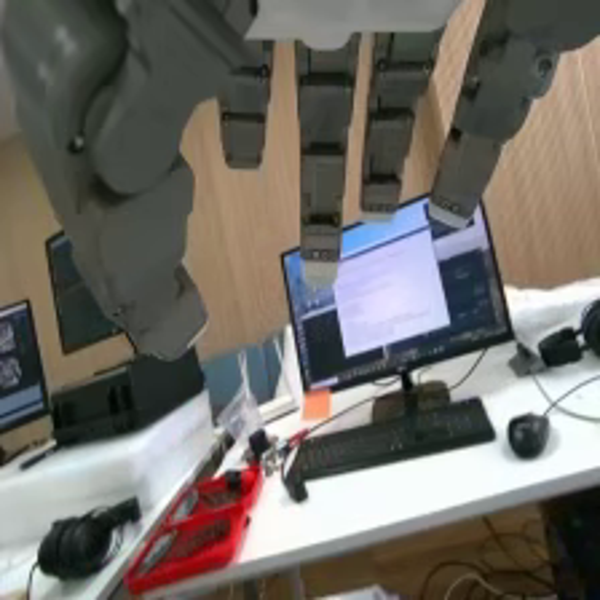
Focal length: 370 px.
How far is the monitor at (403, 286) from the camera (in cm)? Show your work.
Physical size ≈ 52.2 cm
Endpoints: (294, 316), (493, 263)
Size in pixels = √((493 - 294)² + (316 - 263)²) = 206 px
Depth = focal length × physical size / size in pixels = 370 × 52.2 / 206 = 93.8 cm
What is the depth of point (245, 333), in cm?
281.9
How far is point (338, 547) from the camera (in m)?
0.60
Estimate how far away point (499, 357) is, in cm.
106.9
